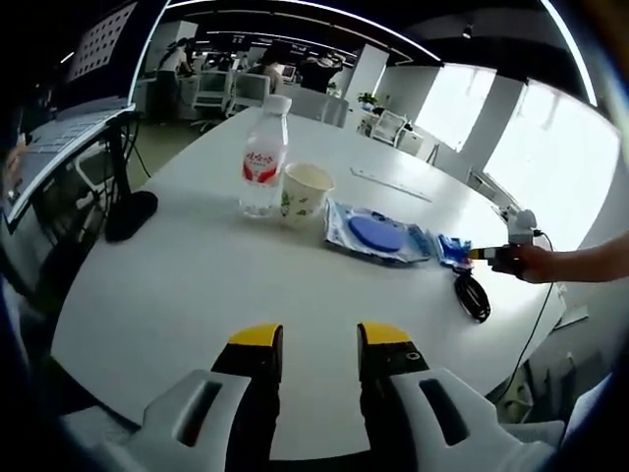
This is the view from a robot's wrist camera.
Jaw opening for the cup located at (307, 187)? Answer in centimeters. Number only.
6.1
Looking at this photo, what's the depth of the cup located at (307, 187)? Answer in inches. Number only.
10.0
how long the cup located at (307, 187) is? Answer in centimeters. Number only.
9.3
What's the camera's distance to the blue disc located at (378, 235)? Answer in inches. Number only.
13.5
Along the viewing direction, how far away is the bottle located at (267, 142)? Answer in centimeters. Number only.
22.4
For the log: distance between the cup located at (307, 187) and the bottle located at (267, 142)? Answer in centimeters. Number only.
7.5
